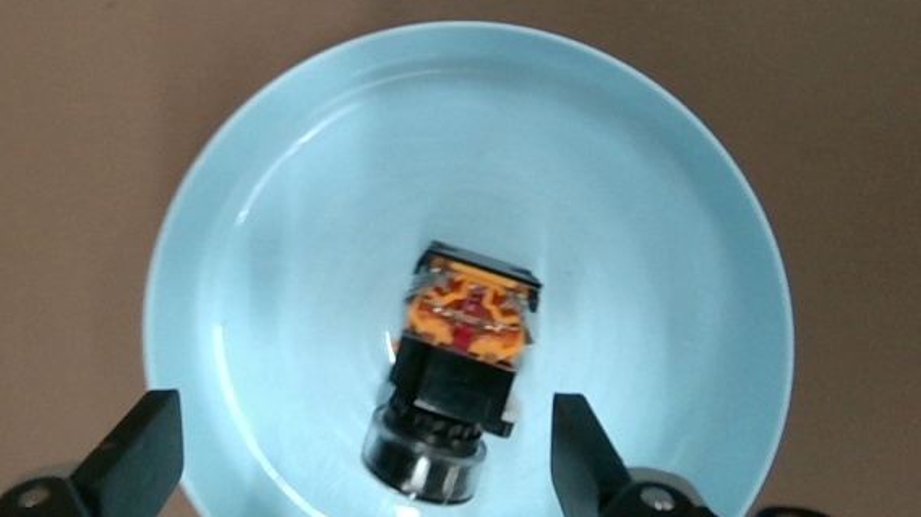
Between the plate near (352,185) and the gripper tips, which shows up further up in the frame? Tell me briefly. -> The plate near (352,185) is further up in the frame.
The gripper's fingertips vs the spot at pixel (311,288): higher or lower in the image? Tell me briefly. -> The gripper's fingertips are lower in the image.
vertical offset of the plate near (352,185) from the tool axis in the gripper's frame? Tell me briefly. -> Move 6.1 centimeters up.
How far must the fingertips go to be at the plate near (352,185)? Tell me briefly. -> Something like 7.1 centimeters.
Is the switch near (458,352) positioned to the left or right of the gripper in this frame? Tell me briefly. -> Going by the photo, right.
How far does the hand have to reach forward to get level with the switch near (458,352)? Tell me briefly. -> About 0.7 centimeters along the axis.
